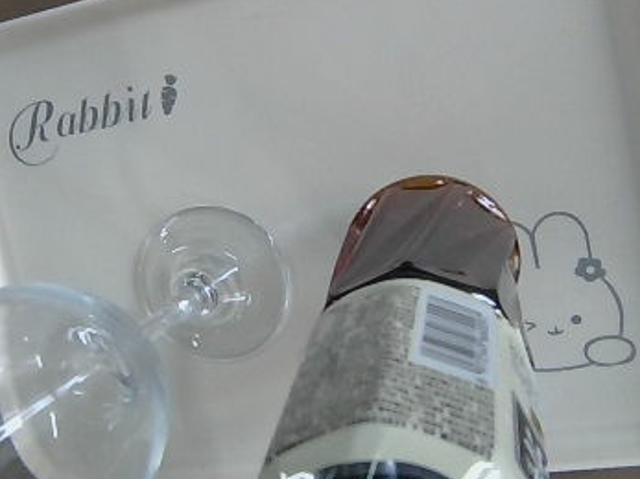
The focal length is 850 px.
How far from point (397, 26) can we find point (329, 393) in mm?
197

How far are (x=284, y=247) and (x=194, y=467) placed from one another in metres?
0.113

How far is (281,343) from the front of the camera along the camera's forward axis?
1.207 ft

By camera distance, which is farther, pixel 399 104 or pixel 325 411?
pixel 399 104

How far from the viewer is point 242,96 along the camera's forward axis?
34.8cm

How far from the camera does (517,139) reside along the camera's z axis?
32.4cm

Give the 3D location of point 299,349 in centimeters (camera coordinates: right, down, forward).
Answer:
(-0.9, 4.7, 36.7)

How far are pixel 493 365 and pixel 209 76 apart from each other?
0.710 feet

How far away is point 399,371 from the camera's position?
16.3cm

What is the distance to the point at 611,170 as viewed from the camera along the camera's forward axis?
1.044 ft

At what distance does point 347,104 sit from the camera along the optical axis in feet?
1.108

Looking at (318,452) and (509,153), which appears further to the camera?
(509,153)

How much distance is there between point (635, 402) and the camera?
33.4 cm

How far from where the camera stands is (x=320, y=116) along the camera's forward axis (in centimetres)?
34.2

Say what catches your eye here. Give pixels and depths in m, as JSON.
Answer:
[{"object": "bottle", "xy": [415, 380], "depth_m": 0.160}]

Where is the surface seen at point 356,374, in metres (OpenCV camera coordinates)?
(0.007, 0.026, 0.166)

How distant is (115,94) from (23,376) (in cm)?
18.2

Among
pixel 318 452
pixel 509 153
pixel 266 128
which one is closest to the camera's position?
pixel 318 452
